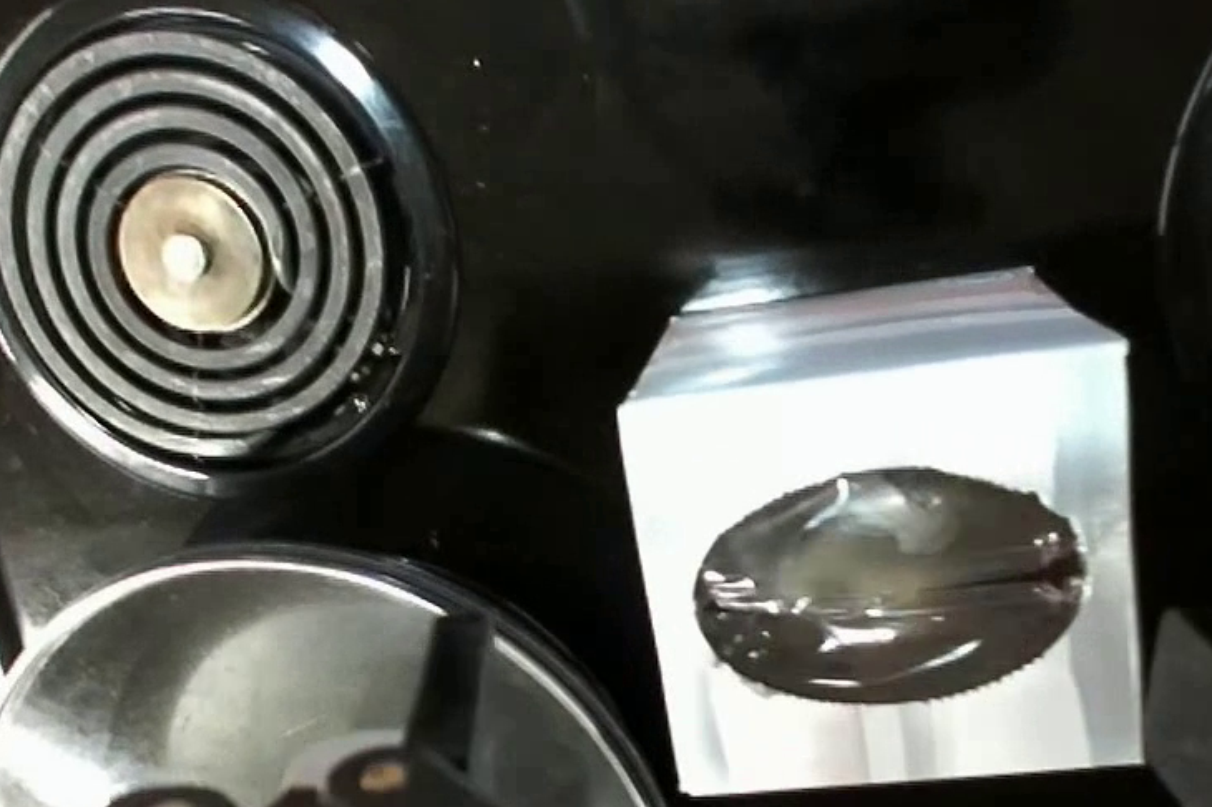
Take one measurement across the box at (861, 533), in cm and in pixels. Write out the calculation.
Actual size: about 11.9 cm
Endpoints: (640, 549), (1129, 515)
Size in the image = sqrt((1129 - 640)^2 + (549 - 515)^2) = 490 px
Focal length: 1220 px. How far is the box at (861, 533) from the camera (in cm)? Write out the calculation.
Distance from the camera = focal length * actual size / size in the image = 1220 * 11.9 / 490 = 29.6 cm
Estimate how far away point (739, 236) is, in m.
0.41
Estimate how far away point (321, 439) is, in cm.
46.0
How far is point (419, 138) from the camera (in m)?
0.41
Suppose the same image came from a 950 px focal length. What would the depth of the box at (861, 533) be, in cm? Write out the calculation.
Distance from the camera = focal length * actual size / size in the image = 950 * 11.9 / 490 = 23.1 cm
